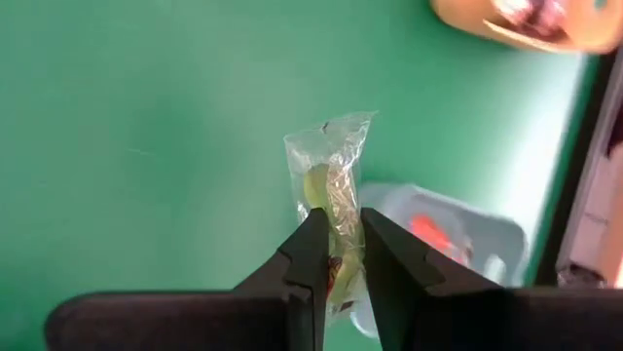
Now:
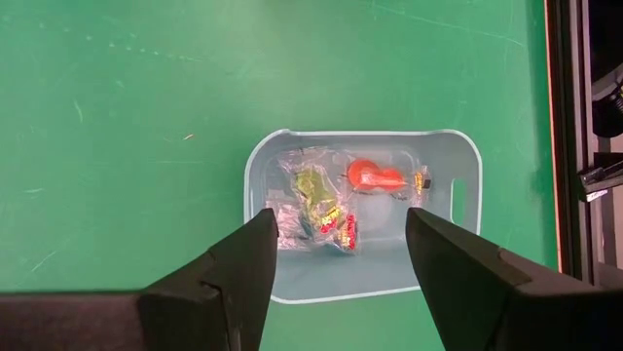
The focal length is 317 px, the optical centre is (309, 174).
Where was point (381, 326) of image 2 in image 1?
out of view
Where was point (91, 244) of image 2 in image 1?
[177, 228]
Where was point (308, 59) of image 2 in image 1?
[413, 119]
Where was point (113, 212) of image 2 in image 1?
[209, 203]
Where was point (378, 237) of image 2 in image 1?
hidden
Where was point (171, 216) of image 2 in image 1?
[259, 222]
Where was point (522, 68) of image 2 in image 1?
[544, 178]
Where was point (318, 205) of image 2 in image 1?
hidden
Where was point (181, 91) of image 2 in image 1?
[310, 110]
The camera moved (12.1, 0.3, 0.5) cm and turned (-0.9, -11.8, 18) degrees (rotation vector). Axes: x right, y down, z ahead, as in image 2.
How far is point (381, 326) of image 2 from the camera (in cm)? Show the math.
Match in image 1: out of view, so can't triangulate
Depth ≈ 27.0 cm
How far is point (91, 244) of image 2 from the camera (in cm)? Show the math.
Match in image 1: (177, 228)
Lens distortion: small
Without the rotation = (177, 228) rotated by (0.9, 11.8, -18) degrees = (268, 246)
Disparity in x = 268 - 91 = 177 px
Pixels from centre = 268 - 309 = -41 px
Depth = (focal length × move right - pixels from centre × move ahead) / disparity = (317 × 12.1 - (-41) × 0.5) / 177 = (3835.7 - (-20.5)) / 177 = 3856.2 / 177 = 21.8 cm
